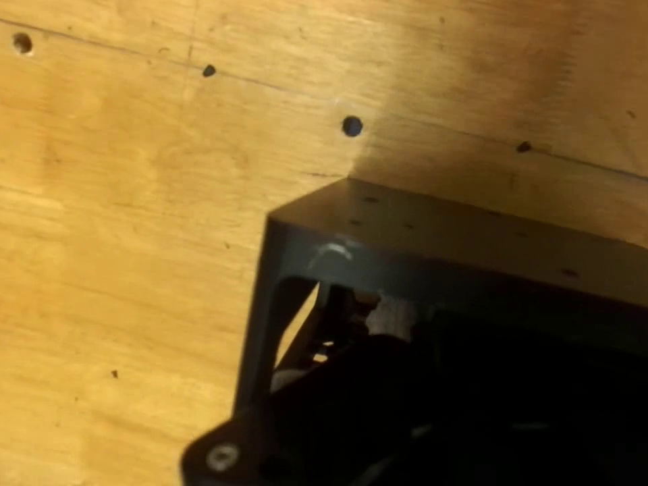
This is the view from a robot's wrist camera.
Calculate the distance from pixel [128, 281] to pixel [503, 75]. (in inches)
8.1 in

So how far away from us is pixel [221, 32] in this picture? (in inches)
9.0 in

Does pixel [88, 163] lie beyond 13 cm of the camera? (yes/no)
yes

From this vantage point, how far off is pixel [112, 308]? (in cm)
26.4 cm

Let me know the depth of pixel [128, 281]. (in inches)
10.2 in

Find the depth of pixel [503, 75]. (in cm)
21.0 cm

